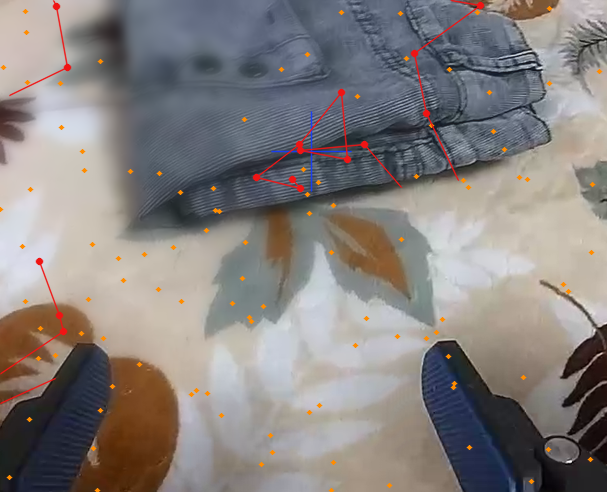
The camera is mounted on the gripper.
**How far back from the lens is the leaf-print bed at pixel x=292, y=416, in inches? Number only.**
8.0

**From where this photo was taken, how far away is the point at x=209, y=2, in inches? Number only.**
10.3

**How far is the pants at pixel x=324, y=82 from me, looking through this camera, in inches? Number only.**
9.3

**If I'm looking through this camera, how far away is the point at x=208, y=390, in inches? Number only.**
8.0

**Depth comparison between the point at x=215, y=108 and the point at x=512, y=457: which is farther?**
point at x=215, y=108

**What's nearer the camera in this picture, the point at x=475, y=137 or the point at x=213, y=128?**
point at x=213, y=128

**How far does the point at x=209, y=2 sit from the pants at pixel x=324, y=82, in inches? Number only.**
3.6

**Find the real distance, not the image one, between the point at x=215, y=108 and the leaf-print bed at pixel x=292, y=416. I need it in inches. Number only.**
5.4

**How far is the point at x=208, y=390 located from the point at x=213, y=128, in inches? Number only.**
4.4

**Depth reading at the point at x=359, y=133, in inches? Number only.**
8.8

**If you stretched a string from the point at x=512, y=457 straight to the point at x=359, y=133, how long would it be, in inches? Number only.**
6.8

